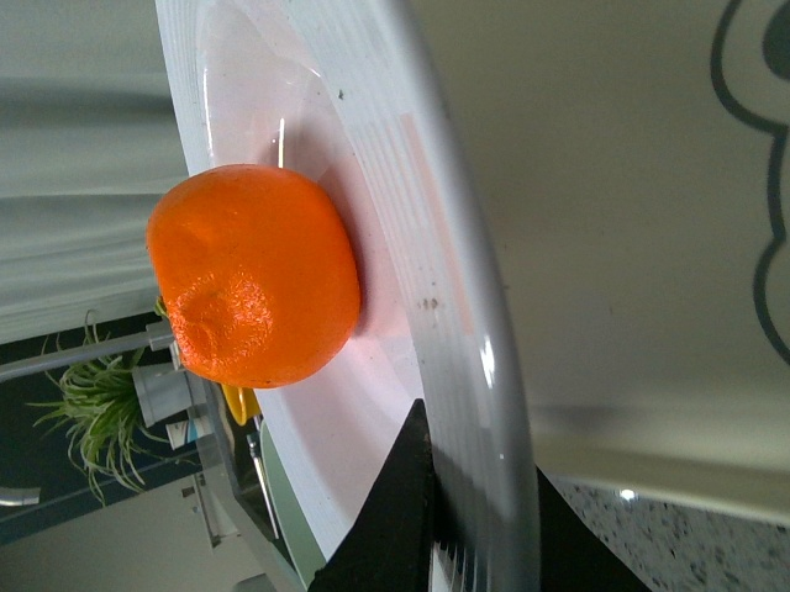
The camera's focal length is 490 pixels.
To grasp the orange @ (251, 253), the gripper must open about 5.3 cm.
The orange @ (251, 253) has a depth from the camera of 12.8 cm.
